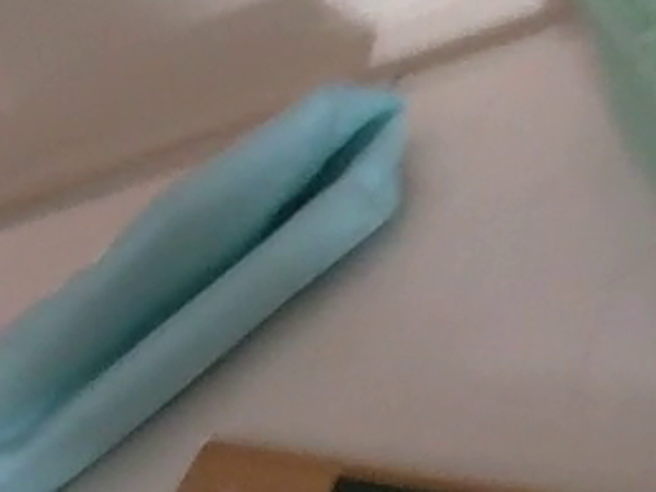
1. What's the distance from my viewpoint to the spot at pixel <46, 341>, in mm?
377 mm.
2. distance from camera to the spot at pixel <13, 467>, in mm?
384 mm.
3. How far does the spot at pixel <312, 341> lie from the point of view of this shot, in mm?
401 mm.
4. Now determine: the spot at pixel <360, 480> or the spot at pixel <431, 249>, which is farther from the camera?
The spot at pixel <431, 249>.
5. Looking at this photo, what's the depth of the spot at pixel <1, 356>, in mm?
377 mm.
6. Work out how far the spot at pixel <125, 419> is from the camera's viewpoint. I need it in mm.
399 mm.
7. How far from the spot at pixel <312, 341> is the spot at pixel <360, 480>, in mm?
82 mm.
